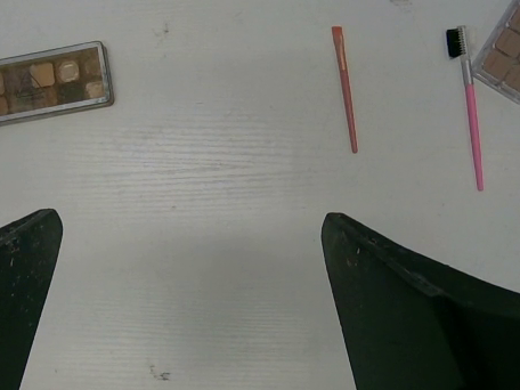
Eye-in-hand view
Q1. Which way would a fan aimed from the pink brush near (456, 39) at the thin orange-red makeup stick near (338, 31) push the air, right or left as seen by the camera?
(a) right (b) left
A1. (b)

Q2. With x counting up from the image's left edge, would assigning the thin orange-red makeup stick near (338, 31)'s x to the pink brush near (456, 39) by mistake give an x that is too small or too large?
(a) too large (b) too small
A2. (b)

